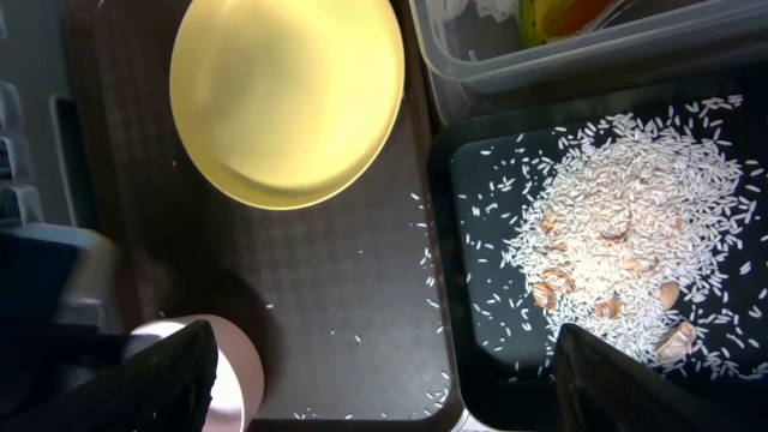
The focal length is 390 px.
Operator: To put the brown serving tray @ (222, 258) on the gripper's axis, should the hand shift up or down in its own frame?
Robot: down
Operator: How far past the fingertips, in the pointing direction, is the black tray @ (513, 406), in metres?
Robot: 0.110
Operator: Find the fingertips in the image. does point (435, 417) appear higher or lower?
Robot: lower
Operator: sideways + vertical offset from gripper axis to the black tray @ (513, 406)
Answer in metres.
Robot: right by 0.087, down by 0.151
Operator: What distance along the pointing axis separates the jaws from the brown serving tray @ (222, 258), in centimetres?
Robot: 20.5
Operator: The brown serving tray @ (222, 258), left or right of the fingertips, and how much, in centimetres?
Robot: left by 13.2
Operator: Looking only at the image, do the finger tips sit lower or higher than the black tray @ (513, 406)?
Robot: higher
